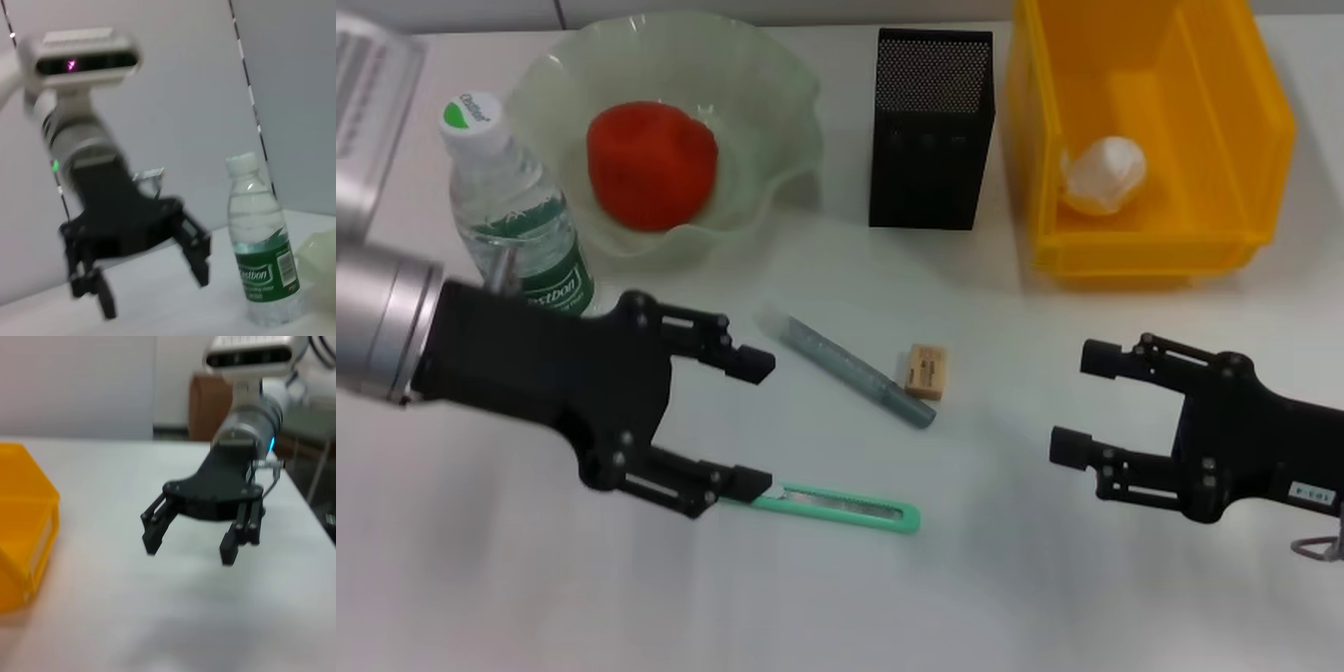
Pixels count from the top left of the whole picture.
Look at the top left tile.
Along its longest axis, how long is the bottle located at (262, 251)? 17.5 cm
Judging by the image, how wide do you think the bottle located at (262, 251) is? 5.8 cm
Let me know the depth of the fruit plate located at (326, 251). 55.1 cm
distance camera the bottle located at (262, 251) 46.4 cm
